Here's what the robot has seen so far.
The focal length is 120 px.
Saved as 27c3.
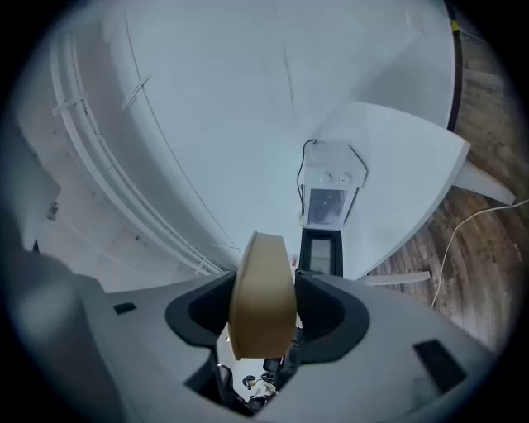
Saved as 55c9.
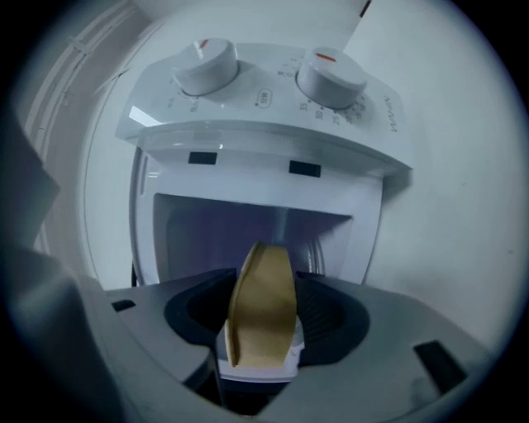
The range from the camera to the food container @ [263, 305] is 7cm.
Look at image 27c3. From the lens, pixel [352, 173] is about 47cm away.
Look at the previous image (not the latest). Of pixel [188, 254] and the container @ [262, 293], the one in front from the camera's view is the container @ [262, 293].
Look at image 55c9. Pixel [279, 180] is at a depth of 9cm.
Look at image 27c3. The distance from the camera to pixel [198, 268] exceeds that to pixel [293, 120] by 167cm.
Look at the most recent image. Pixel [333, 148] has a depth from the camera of 9cm.
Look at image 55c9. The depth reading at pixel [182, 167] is 9cm.
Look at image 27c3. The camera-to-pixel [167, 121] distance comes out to 79cm.
